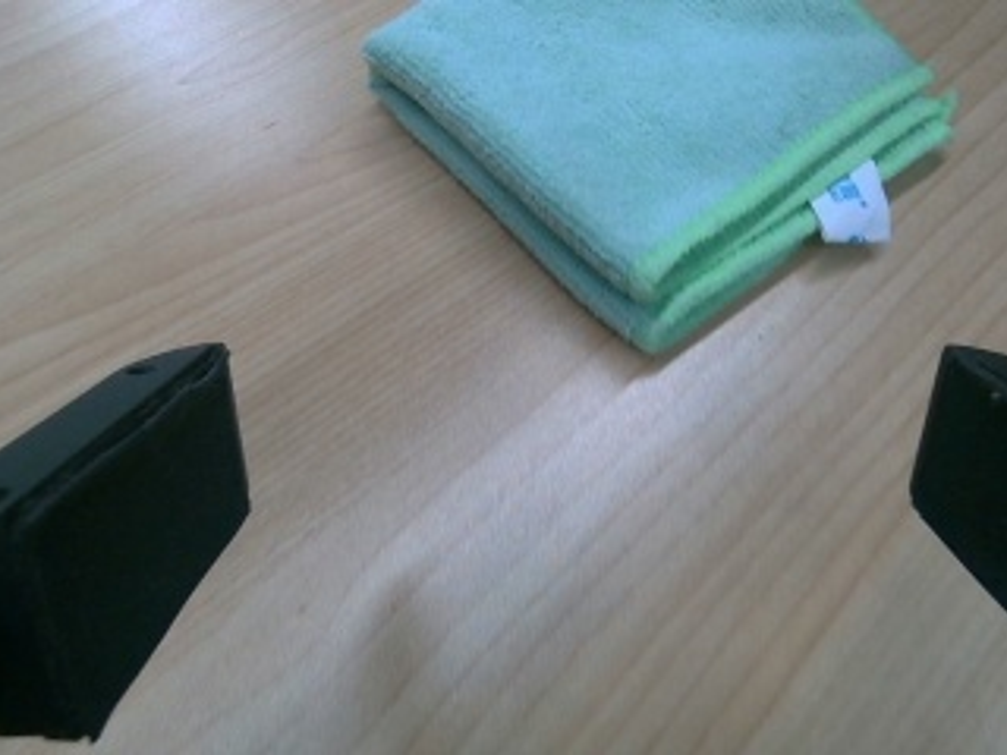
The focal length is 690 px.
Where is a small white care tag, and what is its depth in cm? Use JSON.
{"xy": [851, 209], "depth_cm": 17.1}
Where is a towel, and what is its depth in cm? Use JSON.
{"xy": [649, 124], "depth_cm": 17.4}
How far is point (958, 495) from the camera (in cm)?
7.9
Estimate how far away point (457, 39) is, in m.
0.187
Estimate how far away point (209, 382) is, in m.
0.077
